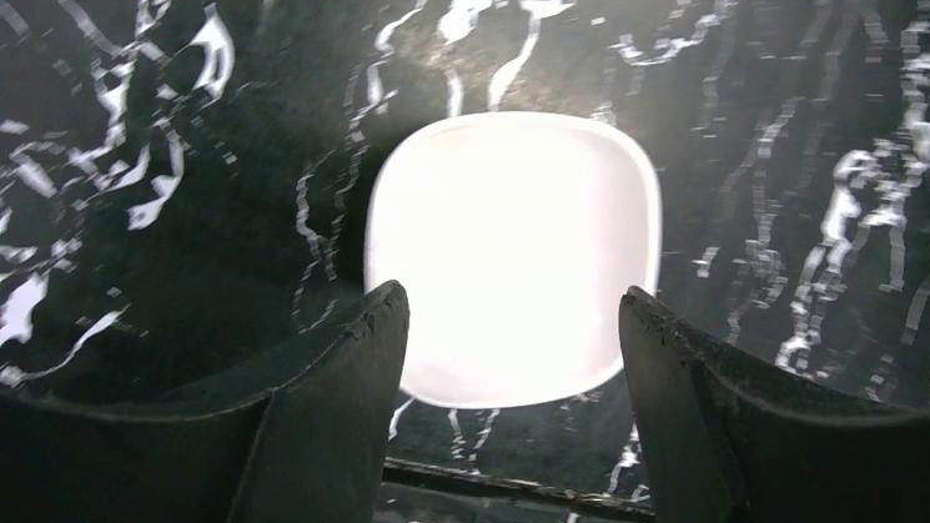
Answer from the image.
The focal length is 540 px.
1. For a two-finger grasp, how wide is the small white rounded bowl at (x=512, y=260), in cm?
10.4 cm.
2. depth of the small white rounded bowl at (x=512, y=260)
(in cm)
19.2 cm.
